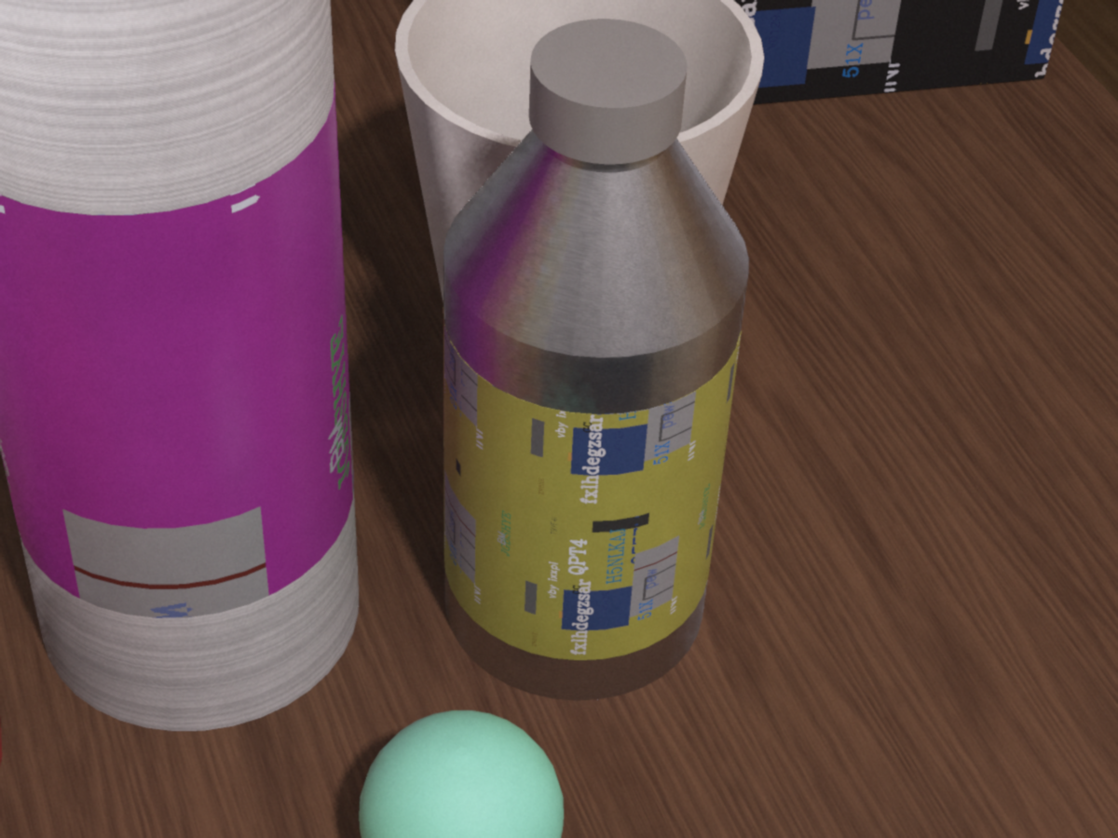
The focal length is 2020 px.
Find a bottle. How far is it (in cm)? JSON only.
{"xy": [588, 377], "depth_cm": 40.0}
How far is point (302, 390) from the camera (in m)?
0.41
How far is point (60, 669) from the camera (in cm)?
46.8
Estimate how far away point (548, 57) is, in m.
0.39
